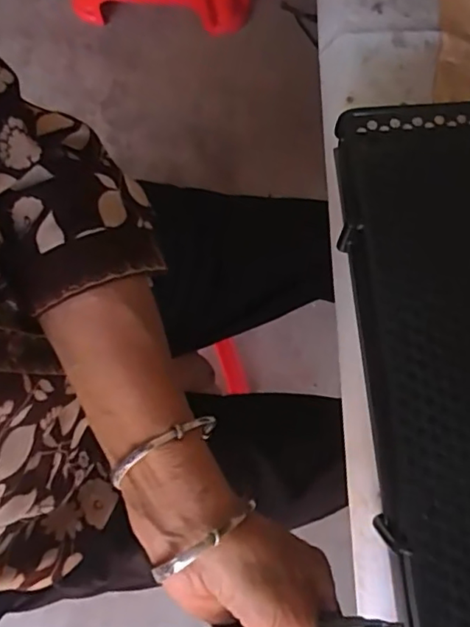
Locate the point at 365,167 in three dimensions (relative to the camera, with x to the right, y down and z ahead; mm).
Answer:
(107, -120, 429)

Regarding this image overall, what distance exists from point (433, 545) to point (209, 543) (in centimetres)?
15.2

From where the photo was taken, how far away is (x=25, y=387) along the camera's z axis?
1.064 ft

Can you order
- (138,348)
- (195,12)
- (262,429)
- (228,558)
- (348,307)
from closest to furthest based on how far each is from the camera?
1. (228,558)
2. (138,348)
3. (348,307)
4. (262,429)
5. (195,12)

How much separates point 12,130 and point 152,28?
99.3 centimetres

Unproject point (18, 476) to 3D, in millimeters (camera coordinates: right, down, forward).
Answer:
(-119, 89, 341)

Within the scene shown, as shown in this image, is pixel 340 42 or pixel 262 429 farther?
pixel 262 429

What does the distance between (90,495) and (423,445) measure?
0.256 m

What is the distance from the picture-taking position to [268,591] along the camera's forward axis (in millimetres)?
281

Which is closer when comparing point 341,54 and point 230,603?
point 230,603

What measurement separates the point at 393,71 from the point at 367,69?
0.026 m

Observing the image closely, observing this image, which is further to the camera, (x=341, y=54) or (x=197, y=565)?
(x=341, y=54)

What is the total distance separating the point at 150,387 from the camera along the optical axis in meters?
0.307

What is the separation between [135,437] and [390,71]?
15.54 inches

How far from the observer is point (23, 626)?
3.258 feet

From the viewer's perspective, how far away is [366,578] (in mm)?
432

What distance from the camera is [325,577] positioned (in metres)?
0.319

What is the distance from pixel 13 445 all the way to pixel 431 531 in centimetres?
25.0

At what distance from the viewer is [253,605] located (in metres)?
0.282

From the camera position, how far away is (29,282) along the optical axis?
32.6cm

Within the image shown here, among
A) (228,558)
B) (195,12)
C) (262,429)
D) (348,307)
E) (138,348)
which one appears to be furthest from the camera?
(195,12)

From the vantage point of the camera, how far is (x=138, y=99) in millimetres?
1213

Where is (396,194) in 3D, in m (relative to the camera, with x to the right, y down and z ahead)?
(0.135, -0.099, 0.433)
